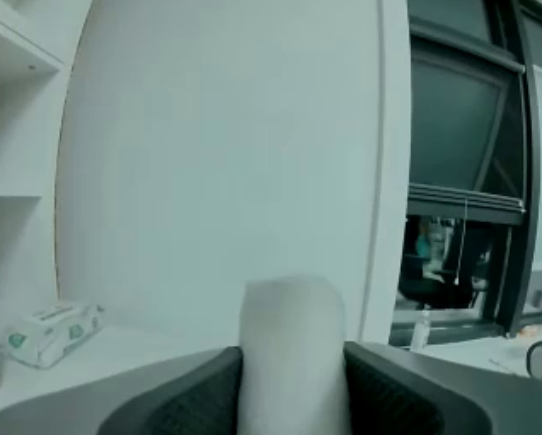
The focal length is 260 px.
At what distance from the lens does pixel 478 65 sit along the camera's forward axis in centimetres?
98.9

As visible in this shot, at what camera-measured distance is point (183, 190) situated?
706 mm

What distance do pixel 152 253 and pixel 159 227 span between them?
0.259ft

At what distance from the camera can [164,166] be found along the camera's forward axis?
2.303 ft

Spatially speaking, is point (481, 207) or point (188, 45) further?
point (481, 207)

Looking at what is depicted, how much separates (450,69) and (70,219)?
172.1 cm

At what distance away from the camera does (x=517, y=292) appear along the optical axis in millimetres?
980

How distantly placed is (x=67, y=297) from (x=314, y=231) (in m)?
0.84

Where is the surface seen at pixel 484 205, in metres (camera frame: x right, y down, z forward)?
(0.987, -0.063, 0.975)

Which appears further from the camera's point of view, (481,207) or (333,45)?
(481,207)

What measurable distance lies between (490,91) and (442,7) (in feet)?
1.80

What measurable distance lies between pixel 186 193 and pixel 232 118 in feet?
0.81

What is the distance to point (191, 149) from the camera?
27.58 inches

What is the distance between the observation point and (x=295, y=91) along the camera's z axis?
0.70 metres

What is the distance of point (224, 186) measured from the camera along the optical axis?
2.324ft

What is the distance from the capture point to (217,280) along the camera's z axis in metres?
0.72

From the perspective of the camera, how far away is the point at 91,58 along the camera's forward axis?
0.68 m

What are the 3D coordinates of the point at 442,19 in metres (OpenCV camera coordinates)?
(0.924, -1.107, 1.050)

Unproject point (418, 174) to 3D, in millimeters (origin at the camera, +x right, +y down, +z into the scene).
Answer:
(718, -214, 1140)

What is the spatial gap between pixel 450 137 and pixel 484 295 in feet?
3.07

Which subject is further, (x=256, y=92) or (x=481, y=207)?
(x=481, y=207)
